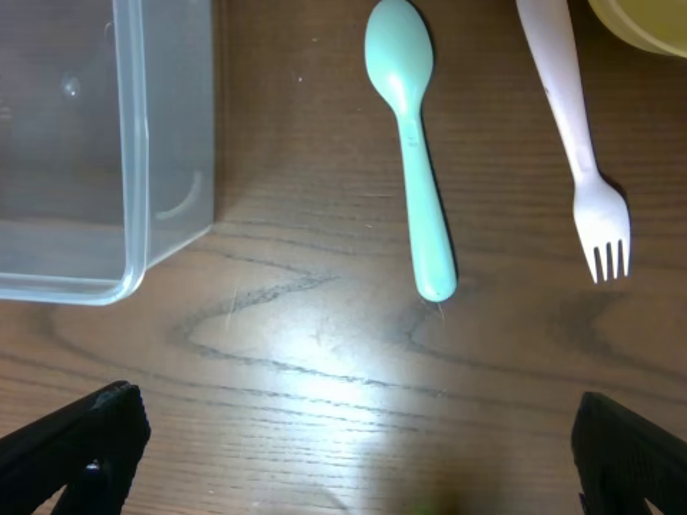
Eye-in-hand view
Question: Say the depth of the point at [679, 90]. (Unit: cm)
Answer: Close to 22.2 centimeters.

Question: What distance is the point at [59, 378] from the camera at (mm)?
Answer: About 314 millimeters from the camera.

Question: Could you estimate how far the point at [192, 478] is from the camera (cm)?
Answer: Around 31.7 centimeters.

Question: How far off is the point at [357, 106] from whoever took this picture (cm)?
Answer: It's about 24.6 centimeters away.

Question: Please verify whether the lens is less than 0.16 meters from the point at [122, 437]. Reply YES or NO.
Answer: YES

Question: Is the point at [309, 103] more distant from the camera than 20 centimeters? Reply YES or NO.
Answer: YES

